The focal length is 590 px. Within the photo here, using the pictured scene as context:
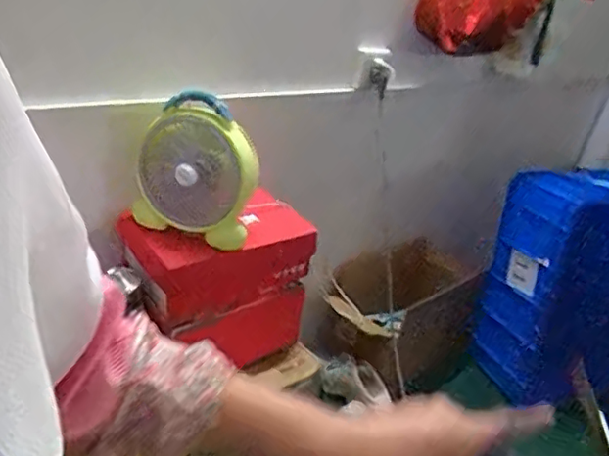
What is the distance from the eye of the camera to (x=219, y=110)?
1.017m

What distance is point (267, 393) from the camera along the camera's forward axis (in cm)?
40.1

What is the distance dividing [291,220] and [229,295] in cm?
19.0

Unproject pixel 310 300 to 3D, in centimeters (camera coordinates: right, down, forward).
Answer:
(1.6, 18.9, 154.1)

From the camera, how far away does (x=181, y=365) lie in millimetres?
395

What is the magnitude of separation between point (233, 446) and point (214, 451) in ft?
0.118

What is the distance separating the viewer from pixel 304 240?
115.6 cm

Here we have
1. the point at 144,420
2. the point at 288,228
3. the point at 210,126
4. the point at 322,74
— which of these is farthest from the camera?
the point at 322,74

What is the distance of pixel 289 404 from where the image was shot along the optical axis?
40.4 cm

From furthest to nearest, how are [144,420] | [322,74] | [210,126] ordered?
[322,74] > [210,126] > [144,420]

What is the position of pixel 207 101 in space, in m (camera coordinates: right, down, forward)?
(-0.168, -0.219, 1.026)

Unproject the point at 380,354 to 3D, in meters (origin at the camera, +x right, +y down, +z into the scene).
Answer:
(0.186, 0.311, 1.458)

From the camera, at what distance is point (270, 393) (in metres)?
0.401

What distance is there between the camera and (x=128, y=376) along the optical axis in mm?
372

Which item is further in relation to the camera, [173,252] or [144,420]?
[173,252]

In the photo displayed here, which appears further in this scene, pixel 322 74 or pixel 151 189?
pixel 322 74

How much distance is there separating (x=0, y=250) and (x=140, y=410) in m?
0.201

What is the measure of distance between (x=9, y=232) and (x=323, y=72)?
1285mm

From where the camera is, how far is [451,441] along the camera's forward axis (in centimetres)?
38.3

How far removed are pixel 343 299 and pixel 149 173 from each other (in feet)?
2.297

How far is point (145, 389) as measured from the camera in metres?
0.372

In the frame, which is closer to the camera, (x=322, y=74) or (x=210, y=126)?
(x=210, y=126)

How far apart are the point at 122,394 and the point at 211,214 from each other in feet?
2.239
